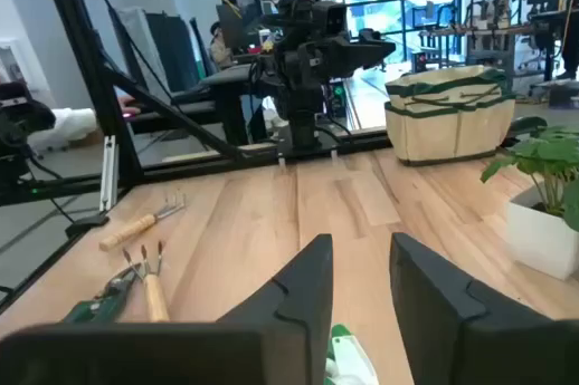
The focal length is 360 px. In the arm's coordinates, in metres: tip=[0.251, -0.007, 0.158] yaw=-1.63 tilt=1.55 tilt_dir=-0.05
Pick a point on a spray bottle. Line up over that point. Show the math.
Spray bottle: at (349, 357)
Spot straight below the gripper: below the image
Gap right in the image ≈ -0.014 m
Gap up in the image ≈ 0.106 m
Image right, in the arm's axes = (cos(yaw), sin(yaw)) = (cos(-1.63), sin(-1.63)) = (-0.059, -0.998)
Image up, in the arm's axes = (-sin(yaw), cos(yaw)) = (0.998, -0.059)
Move = gap right × image right + gap up × image up = -0.014 × (-0.059, -0.998) + 0.106 × (0.998, -0.059) = (0.107, 0.008) m
New position = tip + move = (0.251, -0.007) + (0.107, 0.008) = (0.358, 0.001) m
Distance to move = √(0.107² + 0.008²) = 0.107 m
Lined up before moving (within 0.02 m)? 0.107 ≥ 0.02, so no
